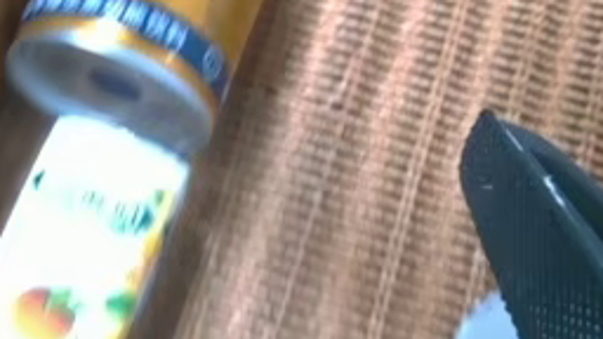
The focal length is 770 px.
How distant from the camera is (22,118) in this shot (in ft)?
0.794

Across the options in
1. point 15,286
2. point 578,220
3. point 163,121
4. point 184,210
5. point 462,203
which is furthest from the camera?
point 462,203

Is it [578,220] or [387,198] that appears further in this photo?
[387,198]

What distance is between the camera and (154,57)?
7.67 inches

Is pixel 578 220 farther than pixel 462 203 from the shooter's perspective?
No

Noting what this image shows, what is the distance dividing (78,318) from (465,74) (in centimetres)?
16.8

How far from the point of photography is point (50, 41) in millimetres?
196

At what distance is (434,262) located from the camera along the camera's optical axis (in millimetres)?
268

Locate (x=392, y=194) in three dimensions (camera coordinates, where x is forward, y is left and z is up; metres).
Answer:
(0.271, -0.029, -0.008)

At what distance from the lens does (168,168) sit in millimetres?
206

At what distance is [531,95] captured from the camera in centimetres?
29.6

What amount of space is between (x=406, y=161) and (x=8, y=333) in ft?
0.487

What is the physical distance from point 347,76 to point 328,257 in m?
0.065

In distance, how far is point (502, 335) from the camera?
9.15 inches

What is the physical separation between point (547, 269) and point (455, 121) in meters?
0.178

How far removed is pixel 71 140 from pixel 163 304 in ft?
0.220

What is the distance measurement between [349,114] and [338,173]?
0.87 inches

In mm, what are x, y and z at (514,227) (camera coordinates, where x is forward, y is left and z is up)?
(121, -30, -8)

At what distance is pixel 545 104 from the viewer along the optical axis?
29.6 centimetres

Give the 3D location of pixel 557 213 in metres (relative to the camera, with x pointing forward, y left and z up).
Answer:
(0.109, -0.032, -0.006)

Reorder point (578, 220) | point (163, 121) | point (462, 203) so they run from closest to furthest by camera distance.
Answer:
point (578, 220) → point (163, 121) → point (462, 203)

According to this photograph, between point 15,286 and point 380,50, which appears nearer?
point 15,286

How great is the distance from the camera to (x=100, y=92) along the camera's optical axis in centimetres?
21.5
